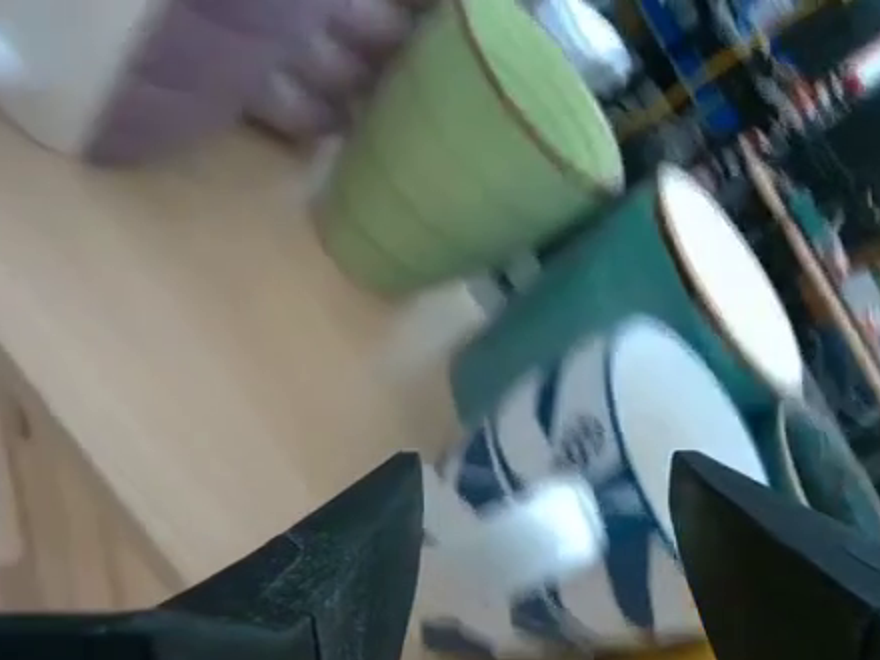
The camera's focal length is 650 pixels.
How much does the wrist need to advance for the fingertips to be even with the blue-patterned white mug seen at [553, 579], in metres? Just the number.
0.032
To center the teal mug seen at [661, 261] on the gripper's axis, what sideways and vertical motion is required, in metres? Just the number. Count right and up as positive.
[+0.044, +0.013]
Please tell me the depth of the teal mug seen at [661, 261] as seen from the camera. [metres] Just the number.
0.211
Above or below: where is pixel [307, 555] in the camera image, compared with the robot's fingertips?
below
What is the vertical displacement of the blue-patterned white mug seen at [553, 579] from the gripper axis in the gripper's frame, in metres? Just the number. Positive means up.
-0.048
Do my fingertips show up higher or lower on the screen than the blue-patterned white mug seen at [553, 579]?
higher
